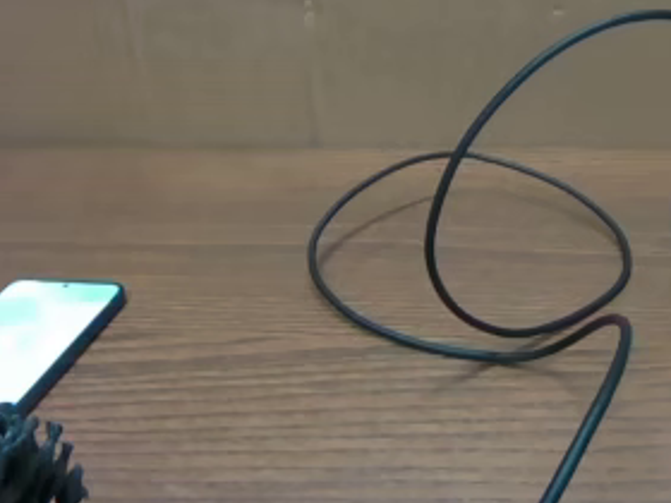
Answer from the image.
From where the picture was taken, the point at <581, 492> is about 314 mm away.
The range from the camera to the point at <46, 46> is 663 mm.
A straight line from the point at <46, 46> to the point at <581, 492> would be 552 mm long.
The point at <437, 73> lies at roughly 593 mm from the camera.
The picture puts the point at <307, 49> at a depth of 608 mm.
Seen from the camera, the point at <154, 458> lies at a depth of 365 mm.
